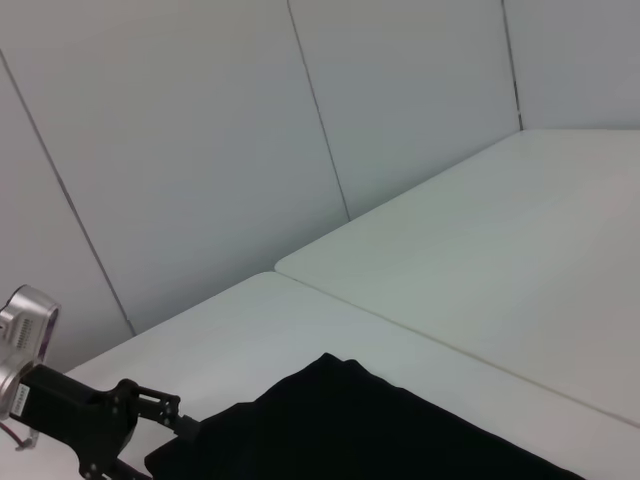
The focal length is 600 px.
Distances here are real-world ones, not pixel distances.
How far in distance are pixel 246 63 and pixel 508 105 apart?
0.511m

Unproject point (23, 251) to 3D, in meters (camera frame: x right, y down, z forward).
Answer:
(-0.395, 0.013, 0.799)

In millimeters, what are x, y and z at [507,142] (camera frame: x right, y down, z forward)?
(331, -181, 1110)

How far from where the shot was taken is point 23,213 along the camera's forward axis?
0.788 m

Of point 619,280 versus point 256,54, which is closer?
point 619,280

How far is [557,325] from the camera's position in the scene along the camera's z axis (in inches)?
22.47

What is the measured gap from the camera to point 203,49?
845mm

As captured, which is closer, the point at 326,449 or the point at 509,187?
the point at 326,449

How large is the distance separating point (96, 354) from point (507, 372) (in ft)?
1.942

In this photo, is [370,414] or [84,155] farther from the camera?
[84,155]

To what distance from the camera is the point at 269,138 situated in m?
0.923

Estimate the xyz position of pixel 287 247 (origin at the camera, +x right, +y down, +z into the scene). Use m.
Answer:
(-0.063, 0.009, 0.983)

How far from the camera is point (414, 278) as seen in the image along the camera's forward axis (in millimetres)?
741

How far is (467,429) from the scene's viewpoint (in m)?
0.477

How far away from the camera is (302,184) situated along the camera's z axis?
38.13 inches

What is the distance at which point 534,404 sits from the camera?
48.5cm

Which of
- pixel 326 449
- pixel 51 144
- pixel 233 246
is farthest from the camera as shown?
pixel 233 246

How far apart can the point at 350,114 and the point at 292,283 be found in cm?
31.3

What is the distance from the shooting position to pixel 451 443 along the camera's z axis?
1.533 ft

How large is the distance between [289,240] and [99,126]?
0.333 metres

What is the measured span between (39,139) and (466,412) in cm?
61.7

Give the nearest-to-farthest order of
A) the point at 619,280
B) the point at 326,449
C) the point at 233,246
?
the point at 326,449, the point at 619,280, the point at 233,246

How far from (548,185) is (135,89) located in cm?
59.2
